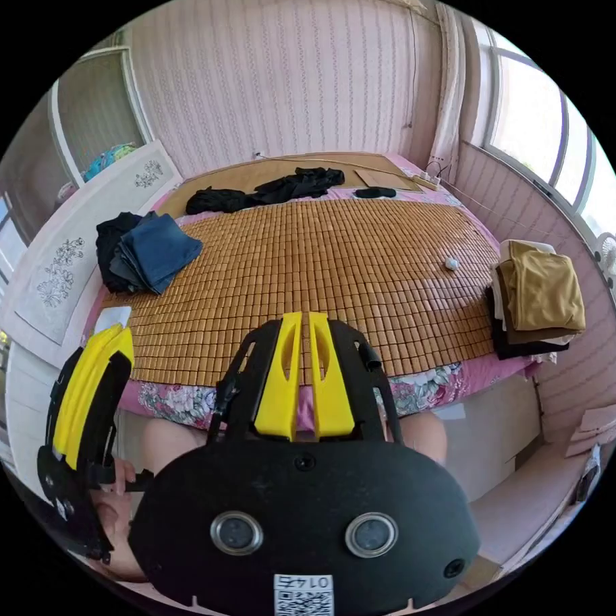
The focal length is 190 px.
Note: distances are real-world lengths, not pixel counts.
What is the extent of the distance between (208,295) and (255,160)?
1.625 metres

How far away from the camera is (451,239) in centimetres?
70.6

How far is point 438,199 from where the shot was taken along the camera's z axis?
928mm

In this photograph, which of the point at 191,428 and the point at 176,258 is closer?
the point at 191,428

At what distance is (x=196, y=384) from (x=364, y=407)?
543 millimetres

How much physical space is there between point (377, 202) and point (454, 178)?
80.6 centimetres

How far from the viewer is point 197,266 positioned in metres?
0.710

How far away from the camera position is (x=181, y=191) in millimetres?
1308

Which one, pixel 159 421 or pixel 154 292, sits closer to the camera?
pixel 159 421

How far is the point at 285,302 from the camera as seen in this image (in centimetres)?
58.0

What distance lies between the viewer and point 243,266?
2.239ft

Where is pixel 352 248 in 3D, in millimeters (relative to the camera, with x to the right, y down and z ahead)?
(170, -227, 693)

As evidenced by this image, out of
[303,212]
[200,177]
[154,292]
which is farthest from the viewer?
[200,177]

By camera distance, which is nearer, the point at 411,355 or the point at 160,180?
the point at 411,355

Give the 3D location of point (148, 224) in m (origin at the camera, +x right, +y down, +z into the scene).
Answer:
(-0.645, -0.343, 0.561)

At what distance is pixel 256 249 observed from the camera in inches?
28.71

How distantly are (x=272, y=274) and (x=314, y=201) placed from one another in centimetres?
54.0

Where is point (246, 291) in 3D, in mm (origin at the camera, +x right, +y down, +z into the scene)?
(-207, -57, 615)

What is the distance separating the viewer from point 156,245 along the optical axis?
0.600 m

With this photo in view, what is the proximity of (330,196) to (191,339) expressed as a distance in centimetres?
95.4

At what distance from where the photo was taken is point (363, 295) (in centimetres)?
57.6

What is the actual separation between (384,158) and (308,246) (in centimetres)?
153.5

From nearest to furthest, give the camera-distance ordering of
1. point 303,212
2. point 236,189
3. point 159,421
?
point 159,421, point 303,212, point 236,189
